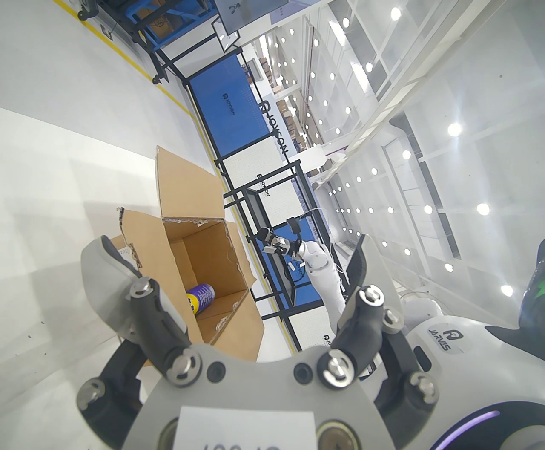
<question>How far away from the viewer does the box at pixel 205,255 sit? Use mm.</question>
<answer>640 mm or so.</answer>
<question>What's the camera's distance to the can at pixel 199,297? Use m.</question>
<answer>The camera is 0.519 m from the can at pixel 199,297.</answer>
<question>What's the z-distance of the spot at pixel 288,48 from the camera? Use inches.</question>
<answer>It's 185.9 in away.</answer>
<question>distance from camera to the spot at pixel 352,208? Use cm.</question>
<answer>It's about 624.3 cm away.</answer>
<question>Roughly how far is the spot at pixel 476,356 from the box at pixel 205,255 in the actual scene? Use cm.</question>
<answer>About 65.5 cm, straight-line.</answer>
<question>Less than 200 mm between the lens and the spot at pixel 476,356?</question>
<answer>Nope.</answer>
